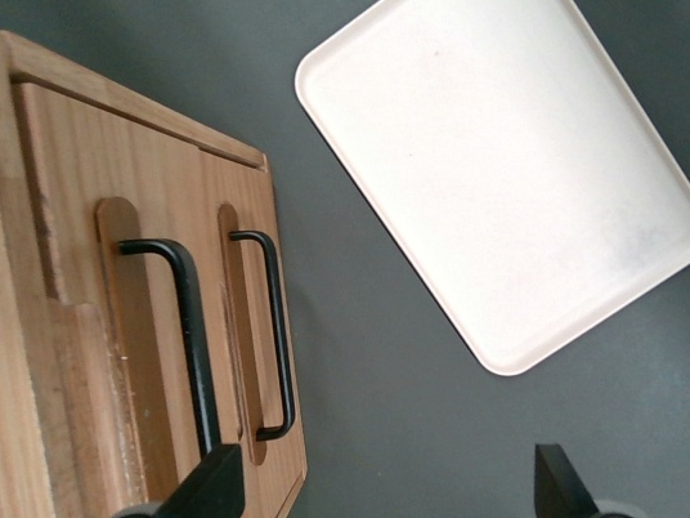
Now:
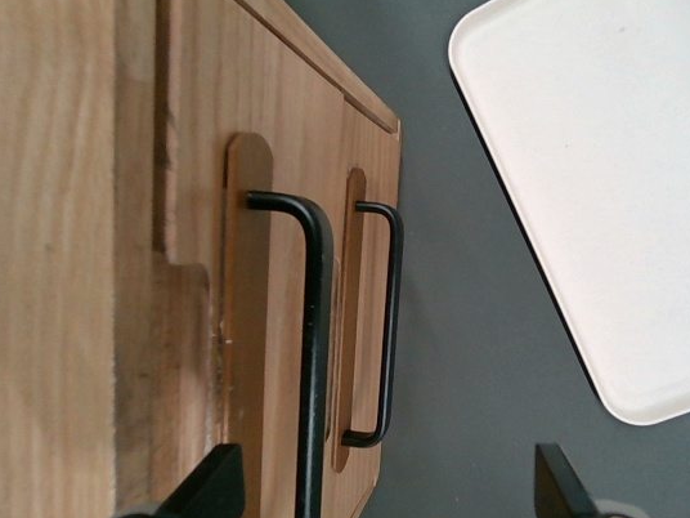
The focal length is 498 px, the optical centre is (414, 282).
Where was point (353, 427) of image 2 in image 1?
[265, 424]
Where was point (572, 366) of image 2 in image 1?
[451, 338]
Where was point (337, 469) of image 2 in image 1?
[257, 462]
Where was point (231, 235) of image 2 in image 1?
[111, 277]
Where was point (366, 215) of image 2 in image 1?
[242, 242]
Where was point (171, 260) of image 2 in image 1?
[65, 303]
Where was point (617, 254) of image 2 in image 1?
[468, 237]
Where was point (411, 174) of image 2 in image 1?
[284, 199]
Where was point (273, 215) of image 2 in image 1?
[146, 257]
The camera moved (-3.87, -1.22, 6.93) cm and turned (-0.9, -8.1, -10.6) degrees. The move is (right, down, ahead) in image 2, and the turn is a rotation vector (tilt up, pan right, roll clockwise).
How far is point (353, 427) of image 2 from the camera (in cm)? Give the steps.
In image 1: (265, 424)
Lens distortion: small
Without the rotation = (265, 424) rotated by (0.9, 8.1, 10.6) degrees = (317, 389)
Shift in y = 389 - 427 = -38 px
Pixels from centre = 389 - 282 = 107 px
Depth = (focal length * move down - pixels from centre * move ahead) / shift = (498 * (-1.22) - 107 * 6.93) / (-38) = (-607.56 - 741.51) / (-38) = -1349.07 / (-38) = 35.5 cm
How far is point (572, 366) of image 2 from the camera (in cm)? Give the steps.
In image 1: (451, 338)
Lens distortion: small
Without the rotation = (451, 338) rotated by (0.9, 8.1, 10.6) degrees = (512, 344)
Shift in x = 512 - 572 = -60 px
Pixels from centre = 512 - 414 = 98 px
Depth = (focal length * move right - pixels from centre * move ahead) / shift = (498 * (-3.87) - 98 * 6.93) / (-60) = (-1927.26 - 679.14) / (-60) = -2606.4 / (-60) = 43.4 cm
